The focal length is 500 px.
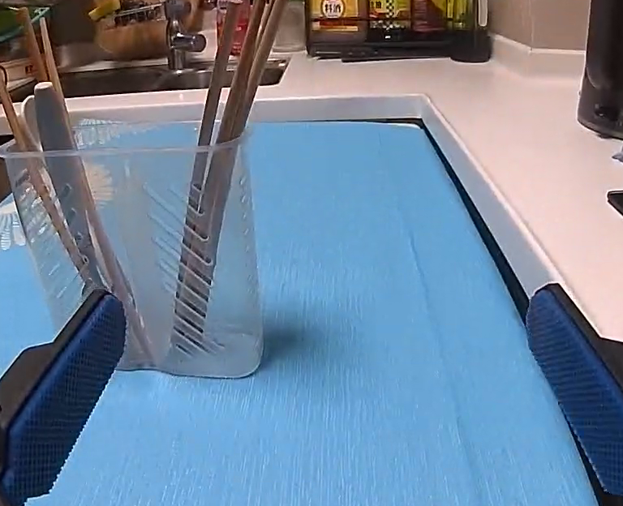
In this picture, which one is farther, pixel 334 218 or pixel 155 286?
pixel 334 218

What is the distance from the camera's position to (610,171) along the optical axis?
1.401 ft

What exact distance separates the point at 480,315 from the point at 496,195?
0.111 metres

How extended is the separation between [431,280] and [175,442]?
230 mm

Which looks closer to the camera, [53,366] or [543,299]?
[53,366]

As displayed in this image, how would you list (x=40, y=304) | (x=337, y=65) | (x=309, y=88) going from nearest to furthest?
1. (x=40, y=304)
2. (x=309, y=88)
3. (x=337, y=65)

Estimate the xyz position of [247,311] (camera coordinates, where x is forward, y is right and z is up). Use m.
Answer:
(0.295, -0.038, -0.036)

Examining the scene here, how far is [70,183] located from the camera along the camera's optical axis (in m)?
0.251

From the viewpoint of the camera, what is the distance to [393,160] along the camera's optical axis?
60.4 cm

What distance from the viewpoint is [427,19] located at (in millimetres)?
1034

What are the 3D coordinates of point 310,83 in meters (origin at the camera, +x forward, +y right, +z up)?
(0.804, -0.003, 0.282)

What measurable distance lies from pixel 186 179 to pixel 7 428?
19.2 centimetres

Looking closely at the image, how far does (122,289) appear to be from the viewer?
0.286 m

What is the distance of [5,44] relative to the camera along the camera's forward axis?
1025 mm

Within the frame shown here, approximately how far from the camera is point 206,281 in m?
0.280

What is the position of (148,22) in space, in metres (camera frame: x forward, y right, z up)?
(1.073, -0.404, 0.546)

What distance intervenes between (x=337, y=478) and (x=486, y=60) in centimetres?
95.7

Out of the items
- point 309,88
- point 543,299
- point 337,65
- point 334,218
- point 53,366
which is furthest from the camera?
point 337,65

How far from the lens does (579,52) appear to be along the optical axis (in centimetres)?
75.6

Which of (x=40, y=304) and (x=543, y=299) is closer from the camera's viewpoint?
(x=543, y=299)

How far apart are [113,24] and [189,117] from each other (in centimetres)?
53.3

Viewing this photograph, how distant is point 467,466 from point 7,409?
0.755 ft

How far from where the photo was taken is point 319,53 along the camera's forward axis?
41.28 inches
